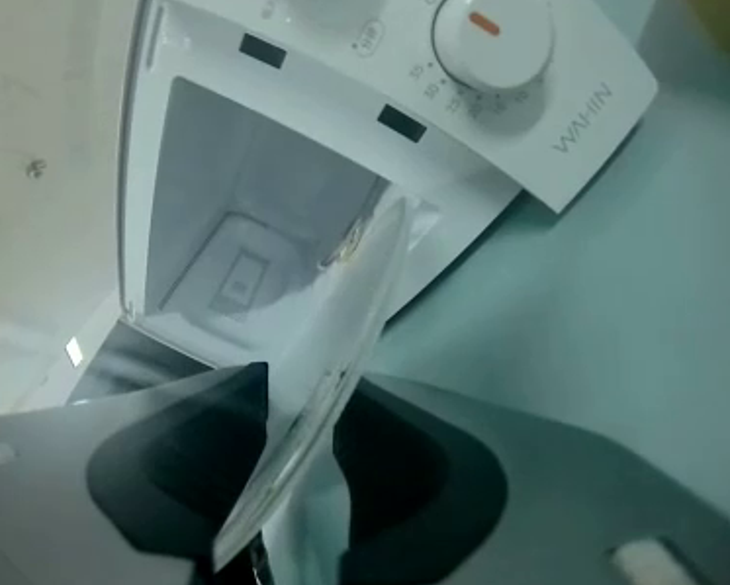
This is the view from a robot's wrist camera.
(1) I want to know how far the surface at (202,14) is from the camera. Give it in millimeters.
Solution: 87
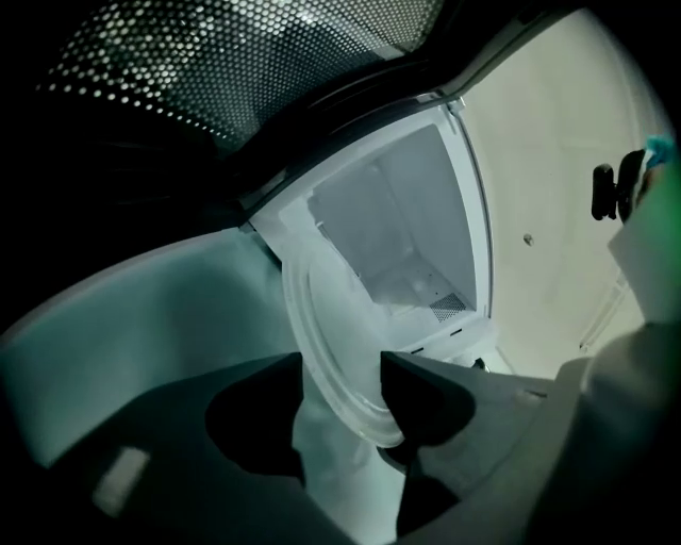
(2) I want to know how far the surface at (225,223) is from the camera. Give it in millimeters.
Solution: 115
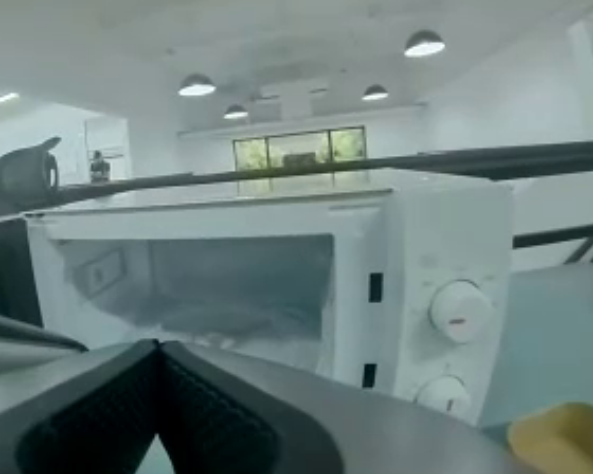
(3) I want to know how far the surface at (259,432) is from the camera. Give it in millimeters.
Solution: 71
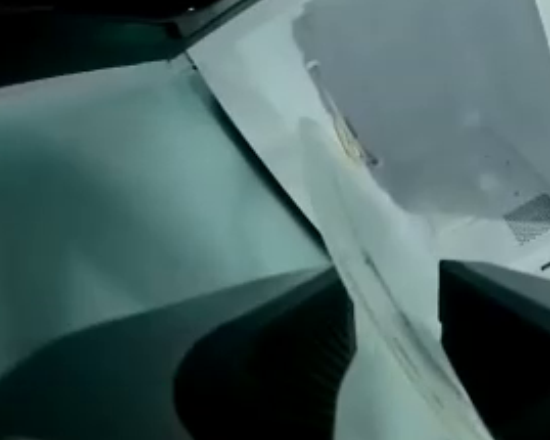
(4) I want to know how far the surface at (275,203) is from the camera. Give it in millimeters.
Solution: 256
